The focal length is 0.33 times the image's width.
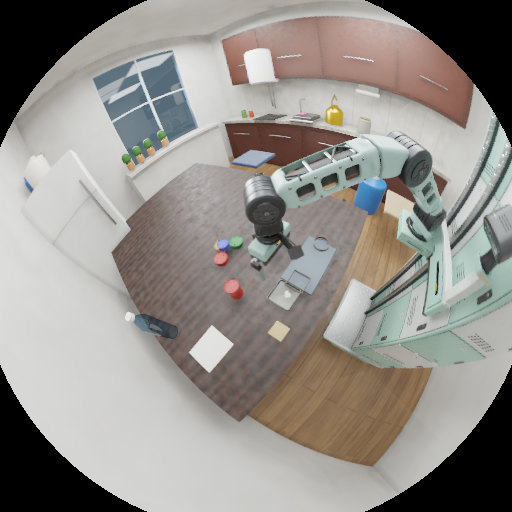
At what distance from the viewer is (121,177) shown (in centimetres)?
176.5

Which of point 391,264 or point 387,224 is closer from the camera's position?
point 391,264

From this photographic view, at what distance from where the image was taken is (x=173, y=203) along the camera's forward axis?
1.246 metres

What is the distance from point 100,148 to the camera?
124.4 cm

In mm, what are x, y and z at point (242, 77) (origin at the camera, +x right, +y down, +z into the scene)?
(-216, -2851, 1573)

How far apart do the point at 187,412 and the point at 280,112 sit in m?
3.723

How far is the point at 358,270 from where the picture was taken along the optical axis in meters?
1.485

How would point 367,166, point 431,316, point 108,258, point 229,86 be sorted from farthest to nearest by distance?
1. point 229,86
2. point 108,258
3. point 431,316
4. point 367,166

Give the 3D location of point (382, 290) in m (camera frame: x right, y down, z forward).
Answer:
(0.928, 0.253, 0.968)

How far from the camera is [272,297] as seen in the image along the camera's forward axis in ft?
2.305

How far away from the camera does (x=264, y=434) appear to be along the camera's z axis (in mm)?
736

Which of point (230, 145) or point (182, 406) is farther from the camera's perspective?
point (230, 145)

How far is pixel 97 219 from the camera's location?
881 millimetres

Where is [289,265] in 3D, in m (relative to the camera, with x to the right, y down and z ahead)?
(0.155, 0.044, 0.766)

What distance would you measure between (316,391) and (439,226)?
4.545 ft

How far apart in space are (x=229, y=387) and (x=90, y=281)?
4.456 feet

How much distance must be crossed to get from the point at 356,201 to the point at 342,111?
1.317m

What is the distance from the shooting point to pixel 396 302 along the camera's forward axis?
2.225 ft

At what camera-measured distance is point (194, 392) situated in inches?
33.78

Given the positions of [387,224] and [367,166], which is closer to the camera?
[367,166]

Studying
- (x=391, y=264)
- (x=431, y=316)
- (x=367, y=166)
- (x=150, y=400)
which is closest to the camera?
(x=367, y=166)

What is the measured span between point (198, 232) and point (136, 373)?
3.105ft

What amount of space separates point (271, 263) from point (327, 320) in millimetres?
913
